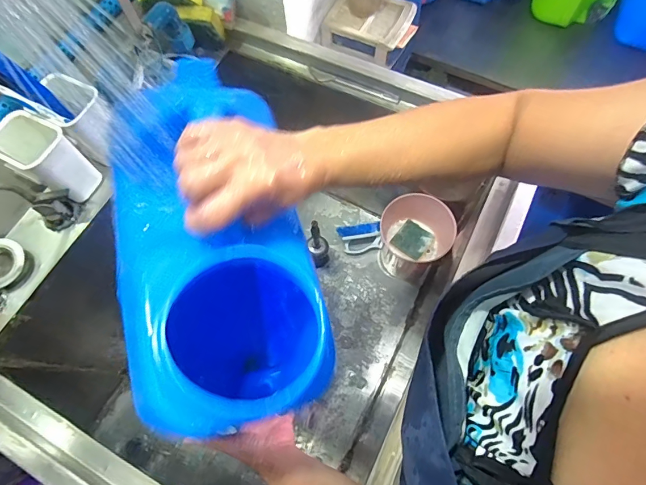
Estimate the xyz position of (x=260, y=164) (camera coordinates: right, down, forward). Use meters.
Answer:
(-0.044, -0.056, 0.276)

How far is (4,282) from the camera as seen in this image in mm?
552

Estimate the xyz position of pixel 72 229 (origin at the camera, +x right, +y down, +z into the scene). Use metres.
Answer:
(-0.382, -0.019, 0.588)

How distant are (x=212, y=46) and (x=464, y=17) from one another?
74.2 cm

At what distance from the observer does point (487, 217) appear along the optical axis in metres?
0.524

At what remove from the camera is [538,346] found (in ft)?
0.767

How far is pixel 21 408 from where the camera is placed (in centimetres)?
49.4

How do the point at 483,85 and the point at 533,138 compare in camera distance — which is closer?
the point at 533,138

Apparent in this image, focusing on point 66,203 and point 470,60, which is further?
point 470,60

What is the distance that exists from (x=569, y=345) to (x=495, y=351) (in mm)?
54

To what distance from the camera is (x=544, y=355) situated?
22.7 cm

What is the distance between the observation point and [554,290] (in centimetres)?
25.3

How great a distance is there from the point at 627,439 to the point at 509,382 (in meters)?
0.072

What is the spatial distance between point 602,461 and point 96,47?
688 mm

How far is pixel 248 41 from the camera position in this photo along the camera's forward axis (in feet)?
2.293

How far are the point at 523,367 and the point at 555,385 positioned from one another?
0.025m

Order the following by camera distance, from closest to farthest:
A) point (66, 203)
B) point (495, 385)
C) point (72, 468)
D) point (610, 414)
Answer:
point (610, 414) < point (495, 385) < point (72, 468) < point (66, 203)

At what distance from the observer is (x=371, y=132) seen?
332 mm

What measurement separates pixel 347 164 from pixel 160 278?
0.582 ft

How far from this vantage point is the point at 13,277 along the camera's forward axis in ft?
1.841

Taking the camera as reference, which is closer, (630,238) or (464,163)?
(630,238)

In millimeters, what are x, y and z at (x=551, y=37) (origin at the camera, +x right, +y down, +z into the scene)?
(628, -564, 1061)

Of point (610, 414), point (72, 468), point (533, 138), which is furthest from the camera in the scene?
point (72, 468)
